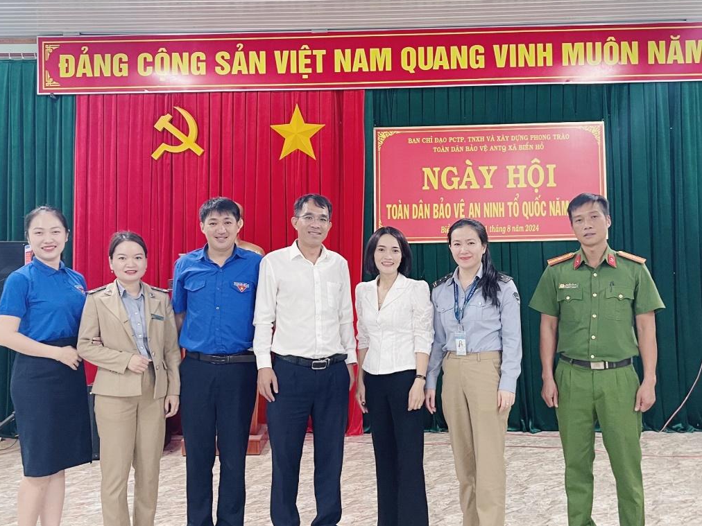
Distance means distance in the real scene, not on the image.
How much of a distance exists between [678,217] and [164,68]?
13.0ft

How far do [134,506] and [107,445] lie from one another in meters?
0.29

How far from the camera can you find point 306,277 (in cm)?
253

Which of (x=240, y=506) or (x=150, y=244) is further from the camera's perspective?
(x=150, y=244)

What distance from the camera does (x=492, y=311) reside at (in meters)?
2.45

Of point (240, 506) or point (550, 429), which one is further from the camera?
point (550, 429)

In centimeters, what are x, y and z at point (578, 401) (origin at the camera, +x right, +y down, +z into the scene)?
(84, 51, 243)

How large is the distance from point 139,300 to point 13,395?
557mm

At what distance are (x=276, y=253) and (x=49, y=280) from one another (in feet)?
2.78

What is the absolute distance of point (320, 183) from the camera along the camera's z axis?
496 cm

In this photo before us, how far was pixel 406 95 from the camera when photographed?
5015 mm

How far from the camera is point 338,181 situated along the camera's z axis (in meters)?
4.96

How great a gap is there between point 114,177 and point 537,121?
3.23 m

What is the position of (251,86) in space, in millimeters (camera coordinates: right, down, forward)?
(-741, -1312, 4889)

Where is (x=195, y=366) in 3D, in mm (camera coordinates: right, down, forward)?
(-602, 399, 2558)

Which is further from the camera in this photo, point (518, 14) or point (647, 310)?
point (518, 14)

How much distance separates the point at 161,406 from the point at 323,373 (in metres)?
0.65

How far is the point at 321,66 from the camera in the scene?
486 centimetres

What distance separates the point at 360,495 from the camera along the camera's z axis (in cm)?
346

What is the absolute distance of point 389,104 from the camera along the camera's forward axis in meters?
5.01

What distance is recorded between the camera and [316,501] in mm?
2575
